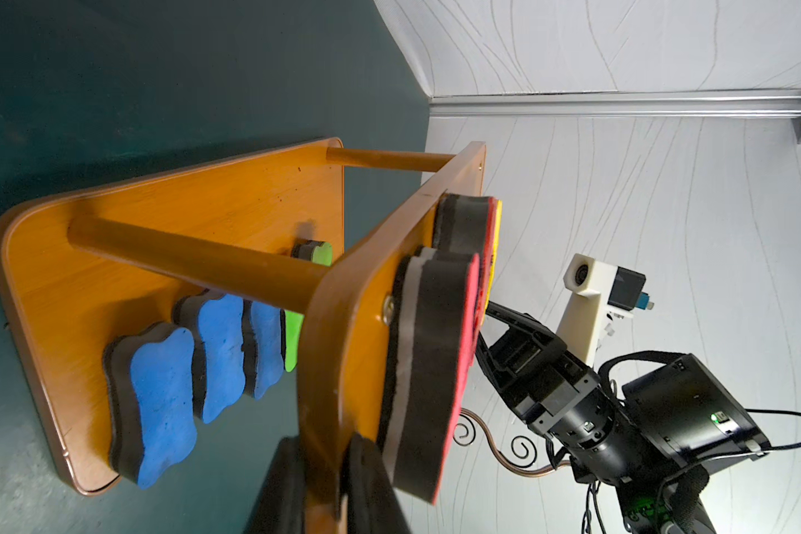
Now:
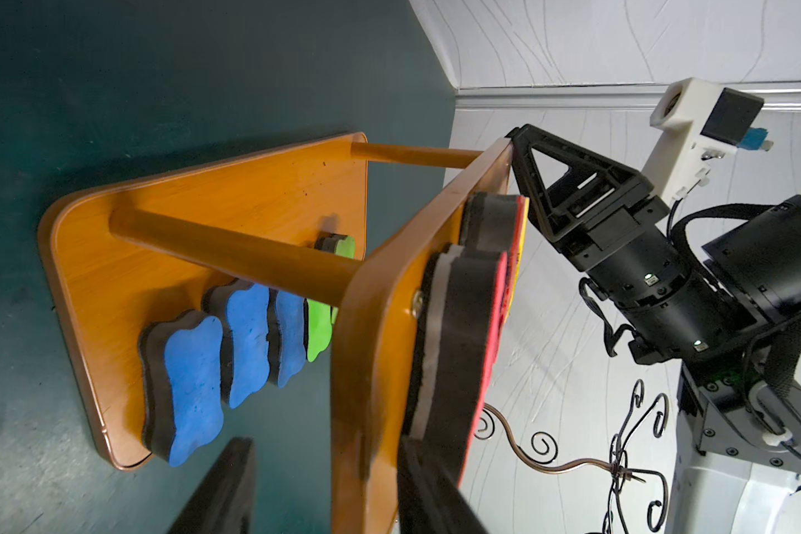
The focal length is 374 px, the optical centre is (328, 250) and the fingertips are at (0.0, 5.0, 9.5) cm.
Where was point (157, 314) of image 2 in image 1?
[123, 327]
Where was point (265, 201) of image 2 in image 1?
[237, 208]
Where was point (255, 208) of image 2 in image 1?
[227, 215]
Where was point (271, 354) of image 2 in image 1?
[246, 365]
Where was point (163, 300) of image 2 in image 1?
[129, 313]
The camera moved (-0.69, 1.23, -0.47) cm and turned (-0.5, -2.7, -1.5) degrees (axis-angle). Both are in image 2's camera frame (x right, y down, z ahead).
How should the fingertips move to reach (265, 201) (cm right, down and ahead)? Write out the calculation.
Same point in image 1: (237, 208)
Lens distortion: small
Without the rotation = (237, 208) rotated by (0.5, 2.7, 1.5) degrees = (257, 203)
Shift in x = 257 - 265 = -8 px, too small to triangulate
Estimated depth ≈ 25.4 cm
Right of the camera ≈ -4.3 cm
Down from the camera ≈ -3.1 cm
Offset = (right, down, depth) - fingertips = (-4.3, -3.1, 25.4) - (0.0, 5.0, 9.5) = (-4.3, -8.1, 15.9) cm
Between the fingers? no
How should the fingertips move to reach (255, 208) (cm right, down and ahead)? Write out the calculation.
Same point in image 1: (227, 215)
Lens distortion: small
Without the rotation = (227, 215) rotated by (0.5, 2.7, 1.5) degrees = (247, 210)
Shift in x = 247 - 255 = -8 px, too small to triangulate
Estimated depth ≈ 24.7 cm
Right of the camera ≈ -4.8 cm
Down from the camera ≈ -2.6 cm
Offset = (right, down, depth) - fingertips = (-4.8, -2.6, 24.7) - (0.0, 5.0, 9.5) = (-4.8, -7.6, 15.2) cm
Between the fingers? no
